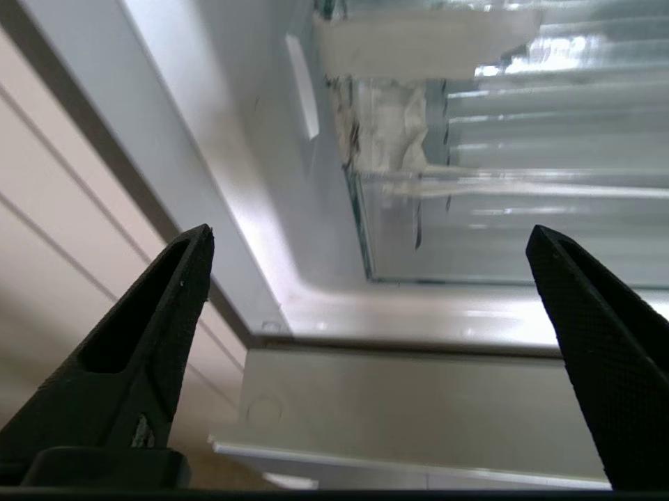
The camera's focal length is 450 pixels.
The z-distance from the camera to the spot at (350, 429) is 247 millimetres.
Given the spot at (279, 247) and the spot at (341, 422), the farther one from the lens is the spot at (341, 422).
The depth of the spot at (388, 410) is 249 millimetres.
